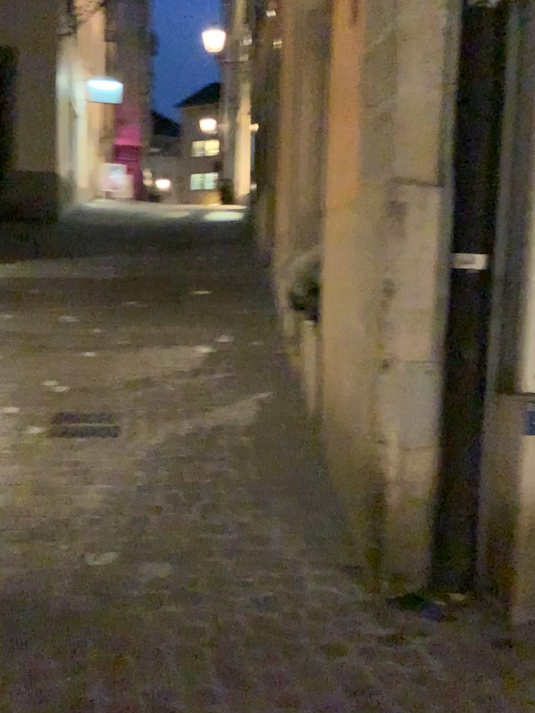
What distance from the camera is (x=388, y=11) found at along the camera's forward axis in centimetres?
261

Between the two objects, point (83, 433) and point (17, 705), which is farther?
point (83, 433)

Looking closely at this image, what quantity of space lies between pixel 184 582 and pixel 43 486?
3.50 ft

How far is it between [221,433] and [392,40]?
89.6 inches

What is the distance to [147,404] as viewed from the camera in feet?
15.5

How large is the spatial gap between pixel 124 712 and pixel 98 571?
2.61ft

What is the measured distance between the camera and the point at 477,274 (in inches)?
103

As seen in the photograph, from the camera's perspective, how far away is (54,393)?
16.1 feet

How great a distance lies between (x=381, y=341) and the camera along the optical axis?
8.71 feet

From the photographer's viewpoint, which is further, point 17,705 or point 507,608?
point 507,608

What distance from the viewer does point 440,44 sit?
2615 millimetres

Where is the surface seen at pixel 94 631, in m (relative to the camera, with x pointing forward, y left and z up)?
(2.41, 0.52, -0.83)

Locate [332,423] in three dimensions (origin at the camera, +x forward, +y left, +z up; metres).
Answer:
(3.44, -0.29, -0.29)

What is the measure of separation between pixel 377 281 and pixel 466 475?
0.72 meters

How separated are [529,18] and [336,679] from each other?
209cm

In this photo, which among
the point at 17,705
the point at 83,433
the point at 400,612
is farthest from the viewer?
the point at 83,433

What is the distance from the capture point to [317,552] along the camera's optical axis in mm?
3028

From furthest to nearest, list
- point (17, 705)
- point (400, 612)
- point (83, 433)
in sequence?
point (83, 433)
point (400, 612)
point (17, 705)

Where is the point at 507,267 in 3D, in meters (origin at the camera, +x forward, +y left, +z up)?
(2.58, -0.79, 0.29)

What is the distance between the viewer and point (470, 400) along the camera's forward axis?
2650mm

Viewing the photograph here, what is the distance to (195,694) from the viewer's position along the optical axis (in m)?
2.12

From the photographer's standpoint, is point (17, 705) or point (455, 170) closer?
point (17, 705)

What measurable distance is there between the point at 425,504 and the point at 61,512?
4.88 feet
